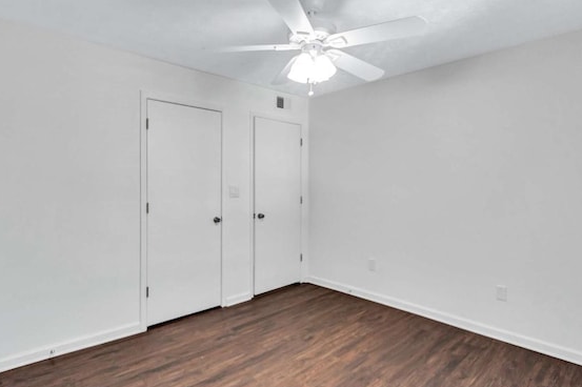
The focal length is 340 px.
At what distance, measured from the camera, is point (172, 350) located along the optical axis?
2609 mm

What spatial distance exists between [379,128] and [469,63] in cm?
102

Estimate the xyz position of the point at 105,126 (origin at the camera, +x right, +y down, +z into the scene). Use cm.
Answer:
(-151, -54, 272)

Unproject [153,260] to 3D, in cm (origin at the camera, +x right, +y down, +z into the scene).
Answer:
(-123, 60, 301)

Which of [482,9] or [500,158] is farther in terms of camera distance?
[500,158]

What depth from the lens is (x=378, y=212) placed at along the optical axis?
144 inches

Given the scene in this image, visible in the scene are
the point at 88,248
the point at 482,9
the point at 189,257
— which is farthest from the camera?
the point at 189,257

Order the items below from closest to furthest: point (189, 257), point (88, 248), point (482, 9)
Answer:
point (482, 9) → point (88, 248) → point (189, 257)

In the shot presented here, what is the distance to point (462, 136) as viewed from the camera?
301 cm

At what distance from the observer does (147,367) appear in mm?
2368

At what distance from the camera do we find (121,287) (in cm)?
283

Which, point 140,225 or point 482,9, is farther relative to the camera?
point 140,225

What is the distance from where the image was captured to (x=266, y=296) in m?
3.87

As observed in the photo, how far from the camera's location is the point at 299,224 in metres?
4.28

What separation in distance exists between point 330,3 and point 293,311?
8.93 feet

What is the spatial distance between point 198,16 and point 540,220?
9.61 ft

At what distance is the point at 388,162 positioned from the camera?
3.55 m

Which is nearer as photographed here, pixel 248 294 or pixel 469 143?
pixel 469 143

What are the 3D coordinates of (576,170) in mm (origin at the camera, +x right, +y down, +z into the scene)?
(2074, -165, 2454)

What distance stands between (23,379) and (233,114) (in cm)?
271

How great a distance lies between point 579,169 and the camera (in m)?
2.44

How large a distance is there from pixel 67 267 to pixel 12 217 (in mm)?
519

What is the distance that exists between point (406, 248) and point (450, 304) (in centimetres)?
63
